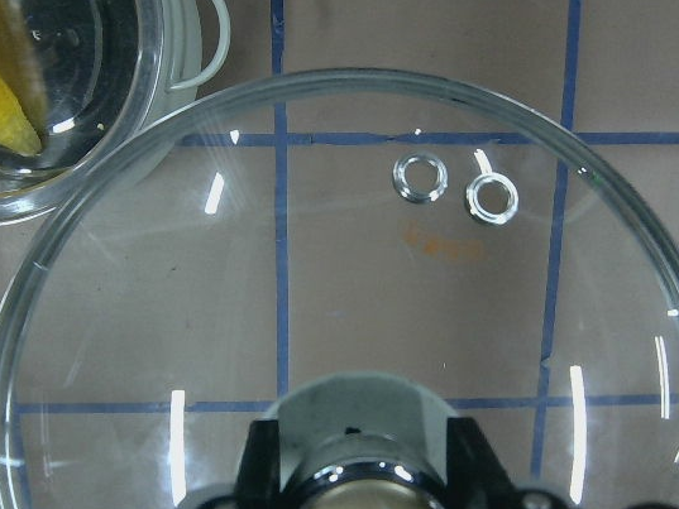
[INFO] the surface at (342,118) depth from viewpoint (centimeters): 47.6
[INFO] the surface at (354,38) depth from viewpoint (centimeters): 46.2
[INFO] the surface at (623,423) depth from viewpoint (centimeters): 51.1
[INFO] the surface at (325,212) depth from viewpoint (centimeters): 49.4
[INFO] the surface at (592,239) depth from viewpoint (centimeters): 50.2
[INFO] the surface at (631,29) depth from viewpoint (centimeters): 47.0
